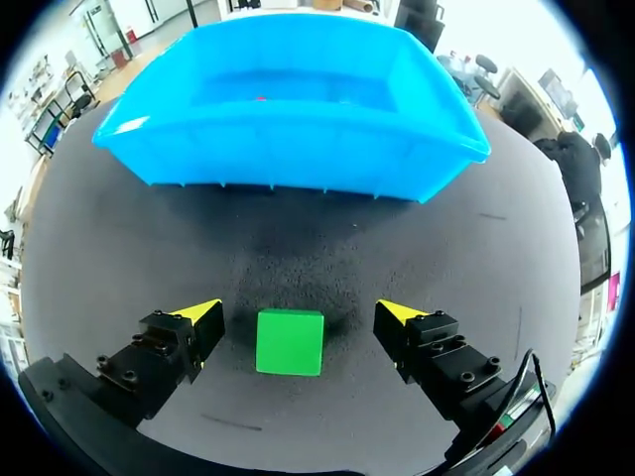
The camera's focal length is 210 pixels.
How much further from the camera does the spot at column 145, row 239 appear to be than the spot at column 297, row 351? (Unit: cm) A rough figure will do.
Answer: 4
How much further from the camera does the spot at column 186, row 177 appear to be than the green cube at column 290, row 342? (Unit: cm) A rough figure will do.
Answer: 4
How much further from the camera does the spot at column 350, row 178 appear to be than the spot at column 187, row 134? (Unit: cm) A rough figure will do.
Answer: 4
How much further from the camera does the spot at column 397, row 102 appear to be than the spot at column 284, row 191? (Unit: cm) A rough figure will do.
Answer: 2
